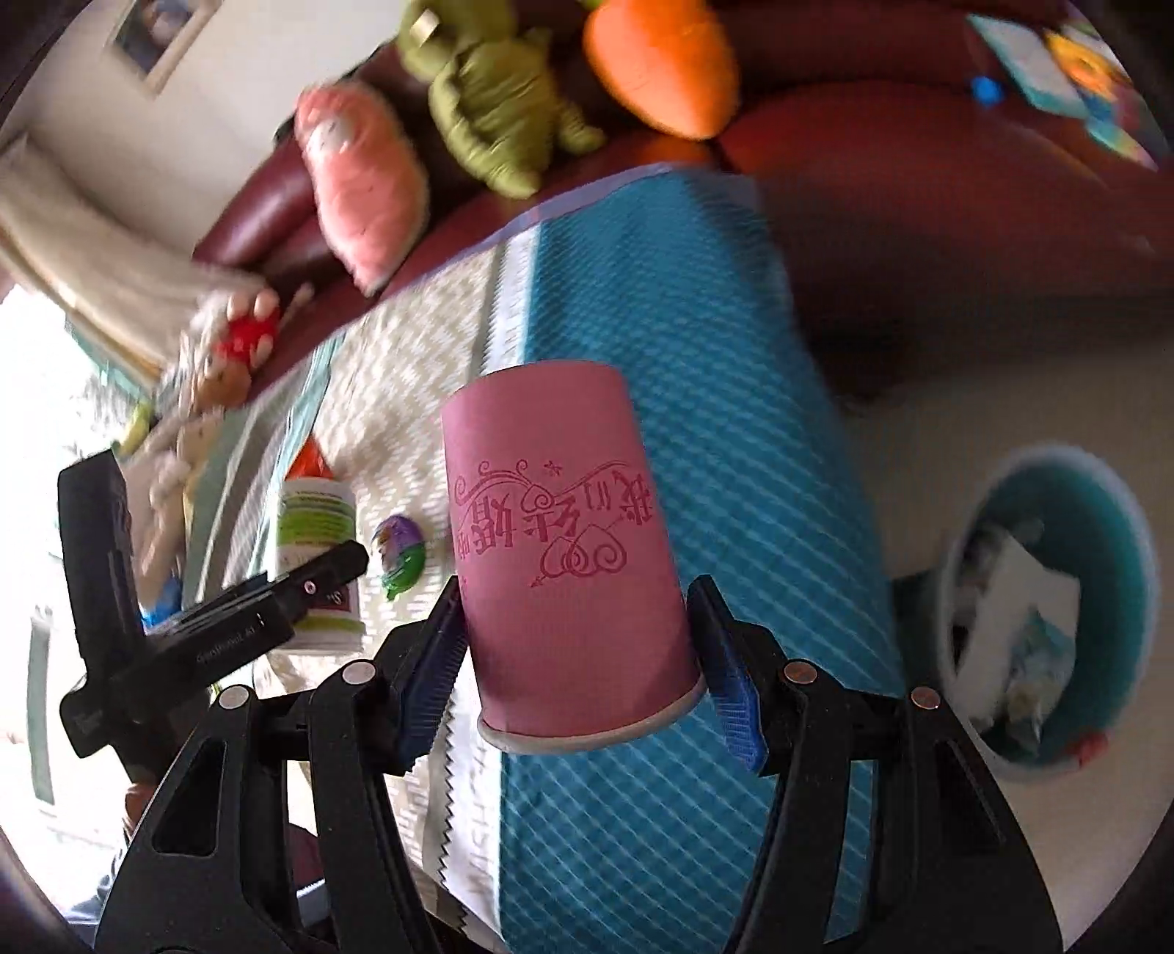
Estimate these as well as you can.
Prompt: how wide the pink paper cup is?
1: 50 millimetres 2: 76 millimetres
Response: 1

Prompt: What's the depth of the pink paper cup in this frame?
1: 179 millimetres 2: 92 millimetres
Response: 2

